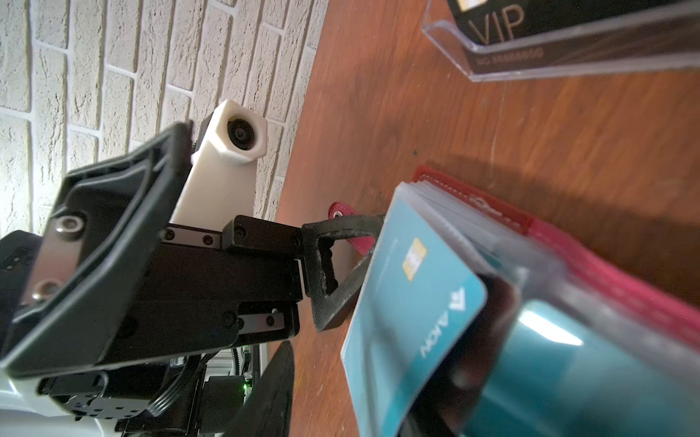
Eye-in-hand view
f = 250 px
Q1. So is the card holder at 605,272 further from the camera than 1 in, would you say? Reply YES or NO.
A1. YES

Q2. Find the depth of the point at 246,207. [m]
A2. 0.164 m

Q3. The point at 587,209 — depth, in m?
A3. 0.063 m

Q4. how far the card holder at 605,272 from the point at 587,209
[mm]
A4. 16 mm

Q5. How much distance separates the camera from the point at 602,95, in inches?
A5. 2.5 in

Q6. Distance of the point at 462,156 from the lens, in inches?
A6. 4.0 in

